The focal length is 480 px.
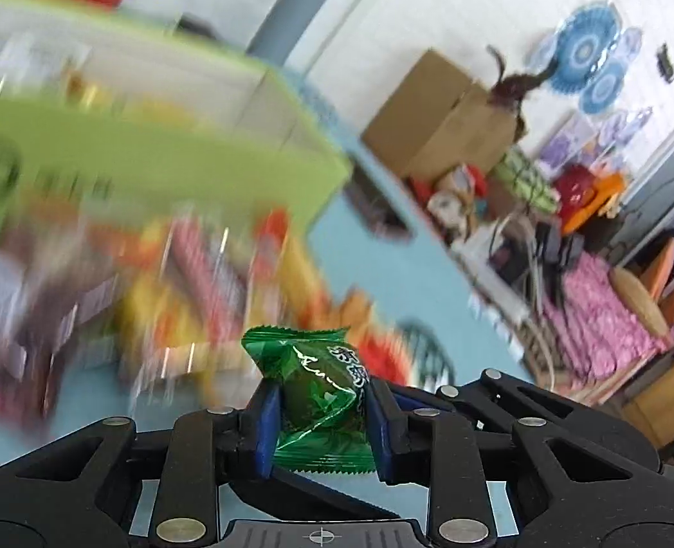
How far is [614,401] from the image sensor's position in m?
2.278

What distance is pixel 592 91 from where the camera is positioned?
49.52 inches

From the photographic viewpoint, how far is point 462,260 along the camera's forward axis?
0.832 metres

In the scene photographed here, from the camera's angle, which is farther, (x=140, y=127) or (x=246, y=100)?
(x=246, y=100)

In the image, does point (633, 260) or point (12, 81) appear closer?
point (12, 81)

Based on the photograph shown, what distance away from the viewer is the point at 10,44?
0.705 ft

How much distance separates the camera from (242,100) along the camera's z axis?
41.8 cm

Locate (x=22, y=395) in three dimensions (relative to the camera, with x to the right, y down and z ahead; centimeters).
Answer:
(-12.5, 4.9, 15.8)

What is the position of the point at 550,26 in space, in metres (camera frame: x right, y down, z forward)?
(0.525, -0.608, 0.980)

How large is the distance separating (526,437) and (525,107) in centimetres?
129.5

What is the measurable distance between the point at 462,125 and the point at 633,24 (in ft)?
2.607

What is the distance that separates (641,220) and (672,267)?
1.548 ft

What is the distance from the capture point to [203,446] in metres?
0.084

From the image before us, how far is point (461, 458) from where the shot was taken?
0.081m

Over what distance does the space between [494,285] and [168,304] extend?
699 mm

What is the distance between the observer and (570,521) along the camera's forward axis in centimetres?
5.8

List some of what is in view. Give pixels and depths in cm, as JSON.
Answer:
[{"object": "open lime-green box", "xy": [112, 132], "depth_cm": 21.9}, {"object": "green wrapped candy", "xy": [318, 390], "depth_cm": 13.3}]

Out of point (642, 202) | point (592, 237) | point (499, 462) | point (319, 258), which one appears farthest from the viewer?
point (642, 202)
